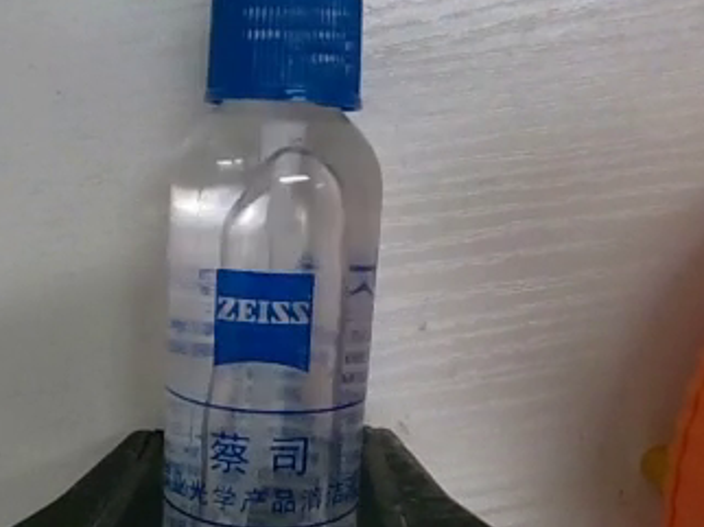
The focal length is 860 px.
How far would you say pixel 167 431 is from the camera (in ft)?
0.429

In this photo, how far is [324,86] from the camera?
0.124 m

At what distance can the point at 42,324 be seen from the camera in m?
0.141

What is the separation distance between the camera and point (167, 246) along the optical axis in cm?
14.3

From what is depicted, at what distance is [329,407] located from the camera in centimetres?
12.7

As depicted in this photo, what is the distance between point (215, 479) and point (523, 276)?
6.4cm

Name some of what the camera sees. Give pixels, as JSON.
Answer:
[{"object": "clear spray bottle", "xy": [261, 361]}]

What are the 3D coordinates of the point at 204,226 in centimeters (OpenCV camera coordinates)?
(-2.1, -0.5, 12.3)

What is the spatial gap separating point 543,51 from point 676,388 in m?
0.064

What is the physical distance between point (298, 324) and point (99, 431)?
4.7 cm

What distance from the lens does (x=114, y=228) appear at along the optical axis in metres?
0.141

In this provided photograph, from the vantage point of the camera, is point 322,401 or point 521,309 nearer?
point 322,401

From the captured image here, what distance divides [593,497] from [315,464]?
6.0 centimetres

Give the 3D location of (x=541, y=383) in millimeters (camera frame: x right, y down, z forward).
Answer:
(34, 22, 153)

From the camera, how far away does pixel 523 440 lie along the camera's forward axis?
15.4 centimetres

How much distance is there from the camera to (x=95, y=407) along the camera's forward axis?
0.144 m

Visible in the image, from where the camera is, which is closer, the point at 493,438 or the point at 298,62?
the point at 298,62

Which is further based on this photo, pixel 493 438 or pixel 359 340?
pixel 493 438
